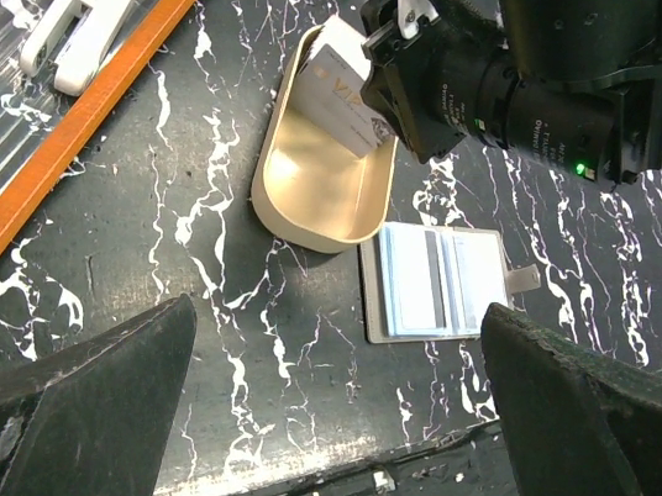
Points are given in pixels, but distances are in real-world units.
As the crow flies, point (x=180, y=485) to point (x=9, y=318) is 5.8 inches.
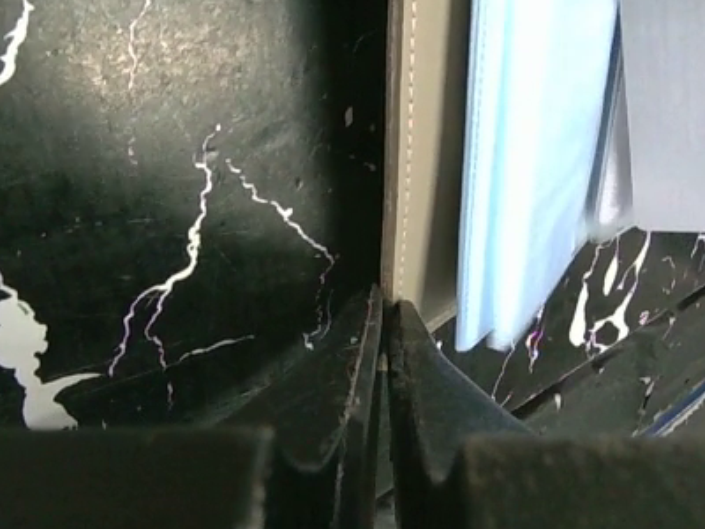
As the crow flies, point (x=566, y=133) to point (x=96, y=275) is 3.7 inches.
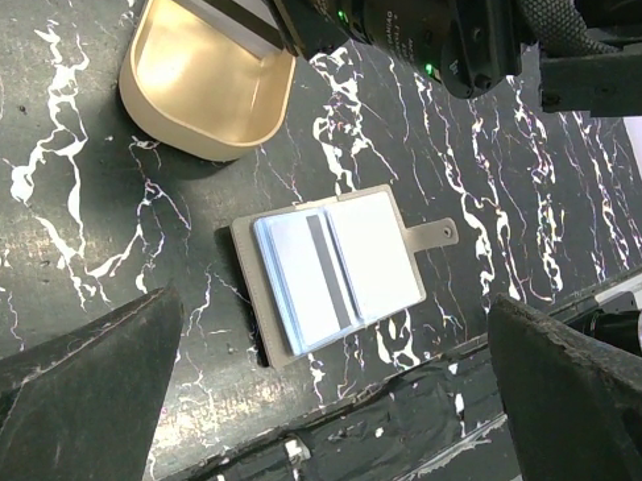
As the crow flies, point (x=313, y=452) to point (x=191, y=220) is 7.1 inches.
